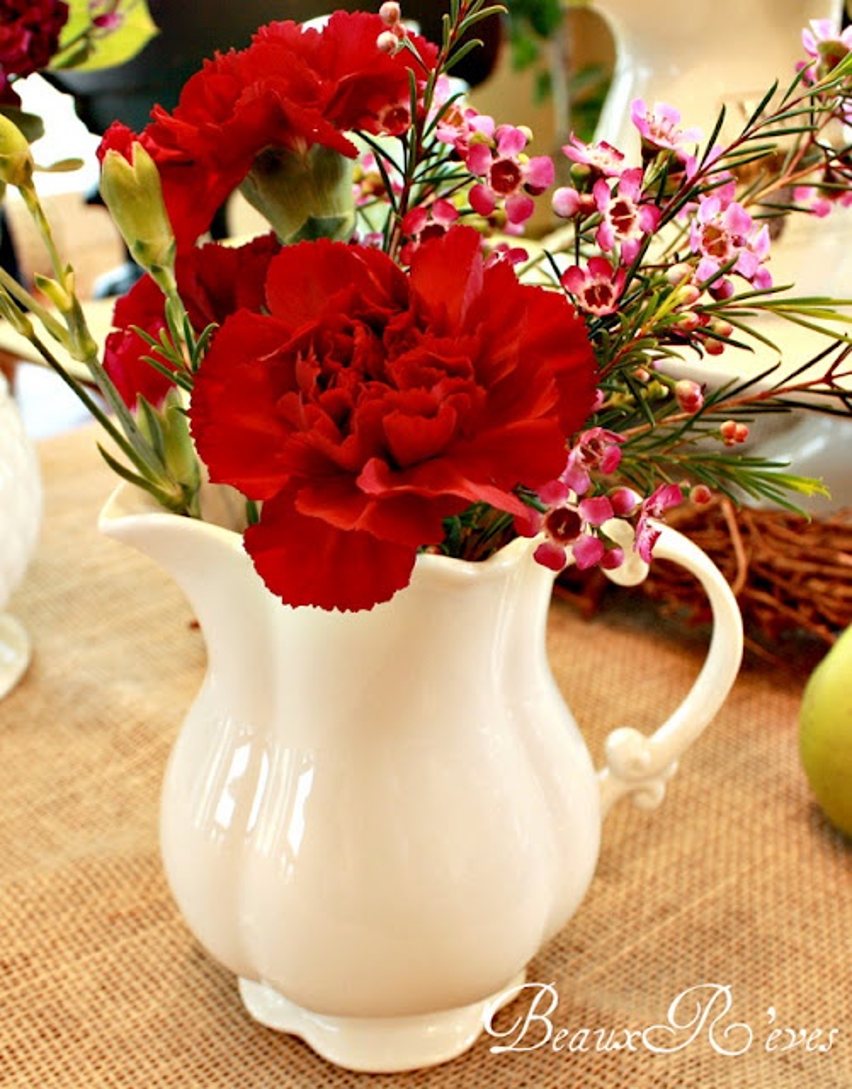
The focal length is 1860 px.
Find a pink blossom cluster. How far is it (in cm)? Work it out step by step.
Pixel: (643, 215)
Edges: (568, 143), (766, 288)
Size in the image = √((766 - 568)² + (288 - 143)²) = 245 px
Physical size ≈ 4.6 cm
Depth = focal length × physical size / size in the image = 1860 × 4.6 / 245 = 34.9 cm
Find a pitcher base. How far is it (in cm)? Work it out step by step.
Pixel: (378, 1030)
Edges: (252, 1016), (480, 1033)
Size in the image = √((480 - 252)² + (1033 - 1016)²) = 229 px
Physical size ≈ 5.2 cm
Depth = focal length × physical size / size in the image = 1860 × 5.2 / 229 = 42.2 cm
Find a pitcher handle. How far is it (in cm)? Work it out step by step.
Pixel: (701, 700)
Edges: (640, 805), (711, 560)
Size in the image = √((711 - 640)² + (805 - 560)²) = 255 px
Physical size ≈ 5.9 cm
Depth = focal length × physical size / size in the image = 1860 × 5.9 / 255 = 43.0 cm
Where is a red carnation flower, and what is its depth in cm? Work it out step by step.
Pixel: (385, 409)
Edges: (242, 490), (565, 300)
Size in the image = √((565 - 242)² + (490 - 300)²) = 375 px
Physical size ≈ 6.6 cm
Depth = focal length × physical size / size in the image = 1860 × 6.6 / 375 = 32.7 cm
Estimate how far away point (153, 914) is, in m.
0.474
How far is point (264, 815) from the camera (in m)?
0.394
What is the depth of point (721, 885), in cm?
48.2
